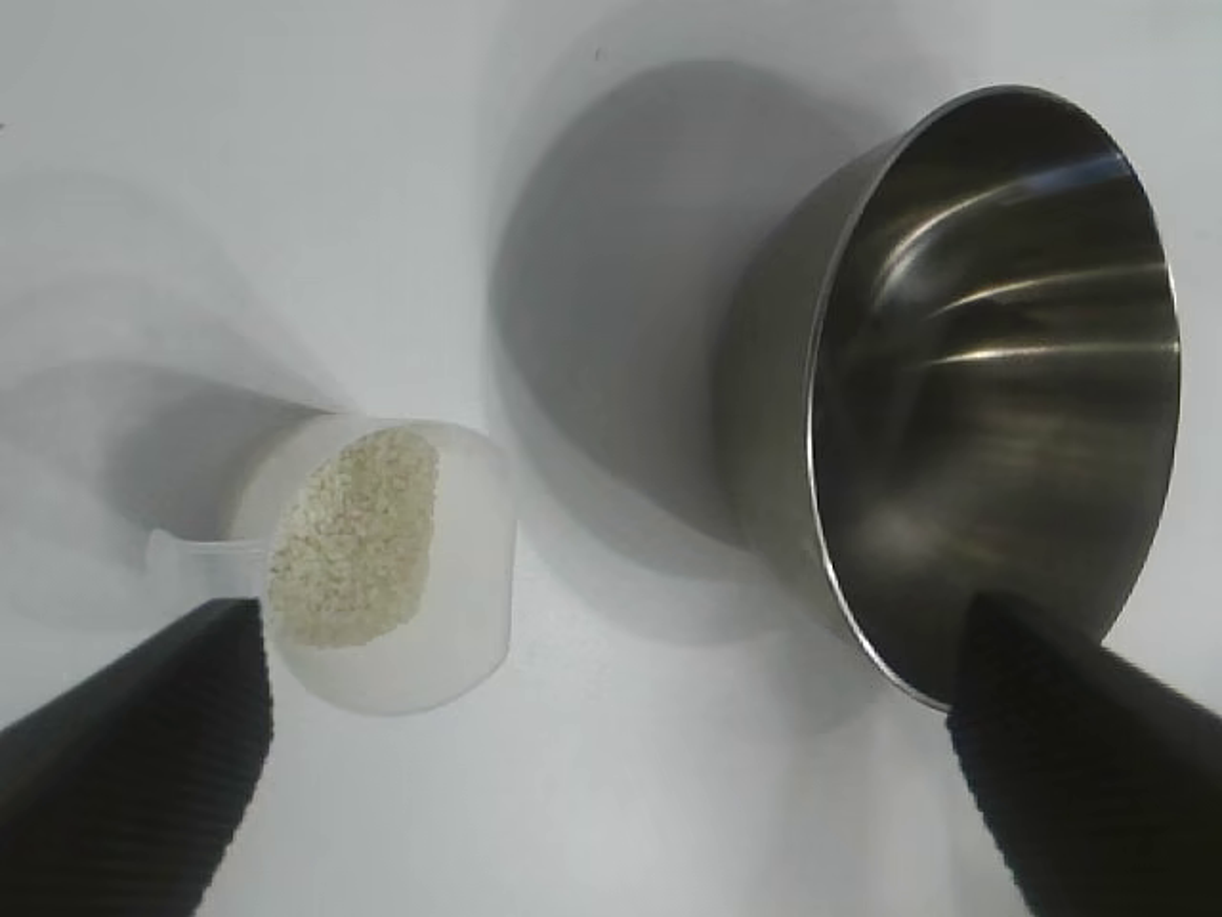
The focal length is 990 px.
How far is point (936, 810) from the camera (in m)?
0.510
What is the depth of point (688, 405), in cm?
38.7
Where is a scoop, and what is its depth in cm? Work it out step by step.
Position in the image: (440, 654)
Edges: (148, 551), (510, 573)
Size in pixels = √((510 − 148)² + (573 − 551)²) = 363 px
Real size ≈ 10.3 cm
Distance = focal length × real size ÷ size in pixels = 990 × 10.3 ÷ 363 = 28.1 cm
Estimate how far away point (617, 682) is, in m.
0.389
